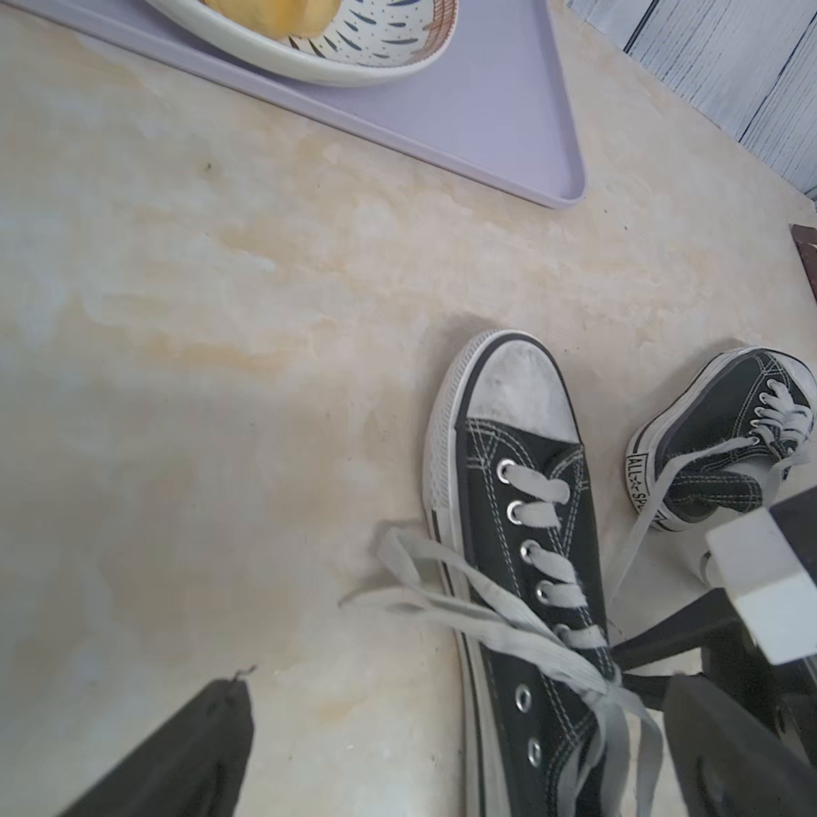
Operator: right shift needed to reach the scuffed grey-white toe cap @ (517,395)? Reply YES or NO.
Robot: YES
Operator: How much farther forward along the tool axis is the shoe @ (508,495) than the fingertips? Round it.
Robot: 0.09 m
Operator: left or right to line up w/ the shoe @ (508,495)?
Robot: Right
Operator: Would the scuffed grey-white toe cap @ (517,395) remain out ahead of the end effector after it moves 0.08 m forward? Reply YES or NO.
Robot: YES
